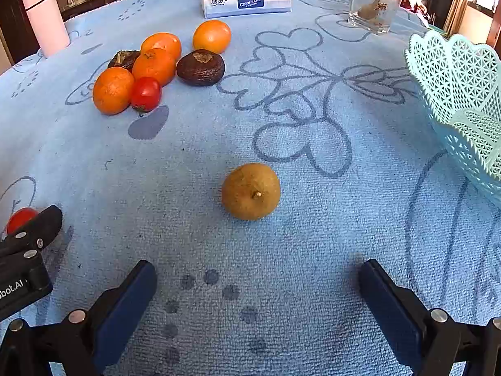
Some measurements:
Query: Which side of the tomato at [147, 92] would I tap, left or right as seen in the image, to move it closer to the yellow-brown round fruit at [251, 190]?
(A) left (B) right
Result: (A) left
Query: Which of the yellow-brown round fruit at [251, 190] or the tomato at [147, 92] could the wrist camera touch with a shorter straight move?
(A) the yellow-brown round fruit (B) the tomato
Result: (A) the yellow-brown round fruit
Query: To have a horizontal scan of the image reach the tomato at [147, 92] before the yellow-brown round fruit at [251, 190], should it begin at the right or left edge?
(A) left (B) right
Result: (A) left
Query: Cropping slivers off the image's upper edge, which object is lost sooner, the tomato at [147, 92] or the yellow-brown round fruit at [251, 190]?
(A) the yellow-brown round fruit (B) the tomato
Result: (B) the tomato
